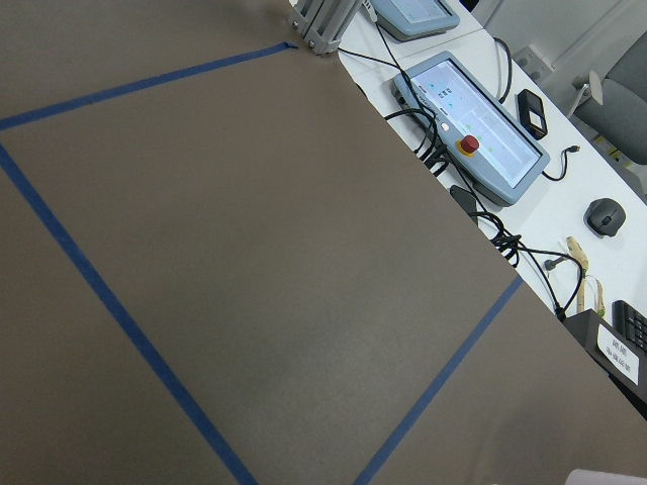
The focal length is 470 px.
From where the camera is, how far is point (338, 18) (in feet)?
1.799

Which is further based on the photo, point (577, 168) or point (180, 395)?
point (577, 168)

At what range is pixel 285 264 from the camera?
1.400 feet

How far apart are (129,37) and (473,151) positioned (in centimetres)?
53.6

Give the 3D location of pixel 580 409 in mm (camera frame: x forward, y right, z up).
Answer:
(513, 282, -186)

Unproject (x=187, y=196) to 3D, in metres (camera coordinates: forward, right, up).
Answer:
(0.413, -0.121, 0.039)

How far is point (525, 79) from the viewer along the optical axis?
42.85 inches

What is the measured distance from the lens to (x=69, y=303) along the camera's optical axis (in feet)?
1.078

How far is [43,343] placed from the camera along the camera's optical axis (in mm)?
310

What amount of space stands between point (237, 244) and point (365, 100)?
0.949 feet

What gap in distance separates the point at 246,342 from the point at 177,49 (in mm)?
320

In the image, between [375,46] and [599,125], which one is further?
[599,125]

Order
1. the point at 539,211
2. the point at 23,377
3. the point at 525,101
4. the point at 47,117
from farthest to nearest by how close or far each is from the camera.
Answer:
the point at 525,101
the point at 539,211
the point at 47,117
the point at 23,377

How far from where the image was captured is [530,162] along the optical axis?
862 mm

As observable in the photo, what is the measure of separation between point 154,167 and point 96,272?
11.1cm

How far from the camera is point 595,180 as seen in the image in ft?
3.356

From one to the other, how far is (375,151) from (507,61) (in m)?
0.721

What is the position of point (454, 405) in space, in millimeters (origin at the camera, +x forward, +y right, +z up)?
(439, 122, -155)

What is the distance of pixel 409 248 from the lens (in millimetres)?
510

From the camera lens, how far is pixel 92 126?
40.3 centimetres

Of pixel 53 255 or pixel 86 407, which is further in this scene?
pixel 53 255

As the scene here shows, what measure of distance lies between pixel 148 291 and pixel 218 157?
0.154m

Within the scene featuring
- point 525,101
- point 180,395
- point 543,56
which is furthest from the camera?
point 543,56
